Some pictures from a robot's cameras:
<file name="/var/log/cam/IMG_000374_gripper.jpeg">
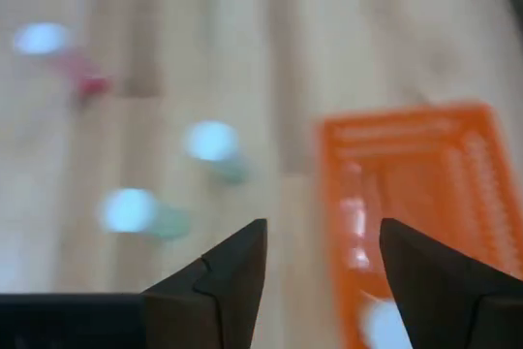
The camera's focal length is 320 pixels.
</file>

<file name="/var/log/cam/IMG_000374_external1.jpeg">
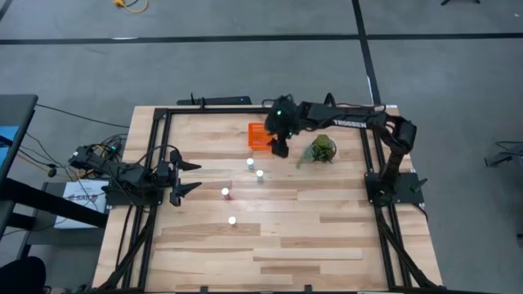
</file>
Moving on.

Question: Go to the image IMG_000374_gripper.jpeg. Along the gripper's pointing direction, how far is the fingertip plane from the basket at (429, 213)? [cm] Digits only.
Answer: 11.2

